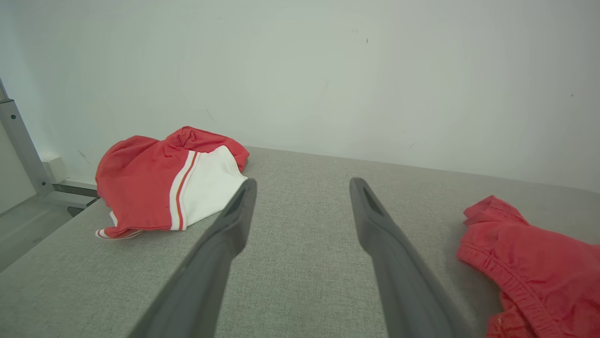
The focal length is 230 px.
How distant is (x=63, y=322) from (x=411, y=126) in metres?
0.714

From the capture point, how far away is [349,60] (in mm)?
553

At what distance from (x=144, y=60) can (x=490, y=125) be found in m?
0.942

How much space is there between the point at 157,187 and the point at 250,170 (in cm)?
14.5

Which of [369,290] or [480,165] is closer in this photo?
[369,290]

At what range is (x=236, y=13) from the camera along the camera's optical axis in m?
0.523

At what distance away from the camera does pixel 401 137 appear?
625mm

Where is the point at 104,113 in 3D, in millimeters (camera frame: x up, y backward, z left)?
(195, -644, 588)

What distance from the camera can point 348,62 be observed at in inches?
21.80

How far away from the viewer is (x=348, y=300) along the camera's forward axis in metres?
0.208

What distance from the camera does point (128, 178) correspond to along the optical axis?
0.286 meters

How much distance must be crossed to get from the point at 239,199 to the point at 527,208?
1.601 ft

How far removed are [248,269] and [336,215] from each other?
0.132 metres

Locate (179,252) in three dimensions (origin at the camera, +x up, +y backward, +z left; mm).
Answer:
(-78, -236, 130)

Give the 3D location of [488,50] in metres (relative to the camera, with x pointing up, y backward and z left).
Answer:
(0.311, -0.522, -0.448)

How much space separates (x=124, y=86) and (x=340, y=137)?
61.9 cm

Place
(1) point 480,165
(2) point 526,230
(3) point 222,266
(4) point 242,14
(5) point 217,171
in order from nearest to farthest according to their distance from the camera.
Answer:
(3) point 222,266 → (2) point 526,230 → (5) point 217,171 → (4) point 242,14 → (1) point 480,165

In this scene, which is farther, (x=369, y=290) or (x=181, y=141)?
(x=181, y=141)

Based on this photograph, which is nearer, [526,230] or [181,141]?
[526,230]

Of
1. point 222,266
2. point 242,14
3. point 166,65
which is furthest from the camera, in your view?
point 166,65

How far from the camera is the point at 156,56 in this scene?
57.0 cm

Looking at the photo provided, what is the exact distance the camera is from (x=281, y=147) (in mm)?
657

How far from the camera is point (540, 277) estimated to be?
174 millimetres
